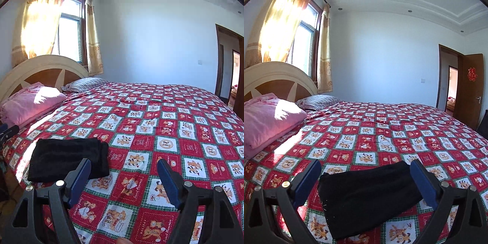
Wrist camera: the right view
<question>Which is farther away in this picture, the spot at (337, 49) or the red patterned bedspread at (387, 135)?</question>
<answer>spot at (337, 49)</answer>
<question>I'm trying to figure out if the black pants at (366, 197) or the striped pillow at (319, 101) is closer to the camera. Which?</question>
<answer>black pants</answer>
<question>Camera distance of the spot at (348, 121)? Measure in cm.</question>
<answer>80.0</answer>
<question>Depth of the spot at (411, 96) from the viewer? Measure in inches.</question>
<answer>93.7</answer>
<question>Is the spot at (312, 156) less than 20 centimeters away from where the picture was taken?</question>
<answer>no</answer>
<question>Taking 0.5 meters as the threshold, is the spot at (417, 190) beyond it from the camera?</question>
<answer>no</answer>
